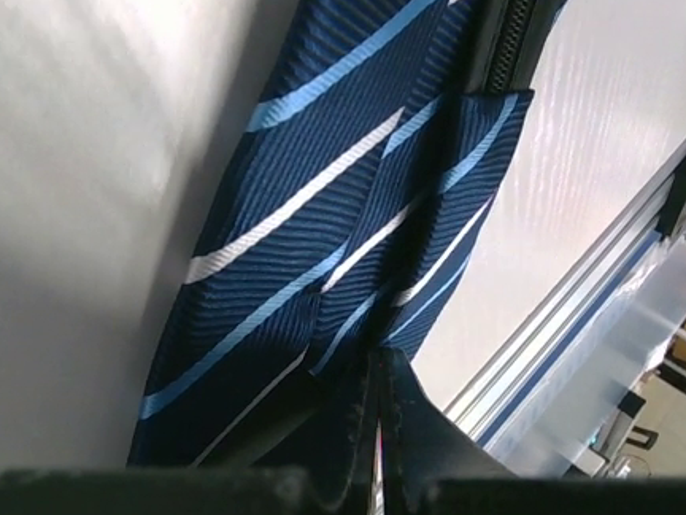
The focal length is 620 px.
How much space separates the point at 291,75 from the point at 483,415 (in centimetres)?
21.4

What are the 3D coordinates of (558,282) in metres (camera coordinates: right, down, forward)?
(0.087, 0.009, 0.248)

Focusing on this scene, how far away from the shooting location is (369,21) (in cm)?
8.9

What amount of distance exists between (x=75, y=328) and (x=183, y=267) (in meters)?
0.017

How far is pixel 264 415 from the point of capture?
0.122m

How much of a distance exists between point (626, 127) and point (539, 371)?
0.131 m

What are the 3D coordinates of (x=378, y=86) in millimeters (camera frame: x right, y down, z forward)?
(6, -26, 97)

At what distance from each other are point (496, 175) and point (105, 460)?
0.094 m

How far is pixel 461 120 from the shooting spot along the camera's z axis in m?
0.116

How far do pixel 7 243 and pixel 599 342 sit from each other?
36.9cm

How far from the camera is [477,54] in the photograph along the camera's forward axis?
110mm

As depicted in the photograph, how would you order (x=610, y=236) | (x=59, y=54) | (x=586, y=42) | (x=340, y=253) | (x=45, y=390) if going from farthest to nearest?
(x=610, y=236)
(x=586, y=42)
(x=340, y=253)
(x=45, y=390)
(x=59, y=54)

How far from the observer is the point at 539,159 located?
0.168 meters

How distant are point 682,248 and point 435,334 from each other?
12.99 inches

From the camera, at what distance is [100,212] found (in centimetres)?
7.7

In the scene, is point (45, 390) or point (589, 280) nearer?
point (45, 390)

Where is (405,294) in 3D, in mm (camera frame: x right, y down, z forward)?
(13, 8, 134)

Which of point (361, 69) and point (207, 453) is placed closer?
point (361, 69)

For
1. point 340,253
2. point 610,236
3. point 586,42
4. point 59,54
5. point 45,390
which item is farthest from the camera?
point 610,236

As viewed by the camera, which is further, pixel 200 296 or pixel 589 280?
pixel 589 280

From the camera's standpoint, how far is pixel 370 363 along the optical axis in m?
0.135

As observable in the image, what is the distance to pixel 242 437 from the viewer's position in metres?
0.120

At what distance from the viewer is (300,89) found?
0.087 m
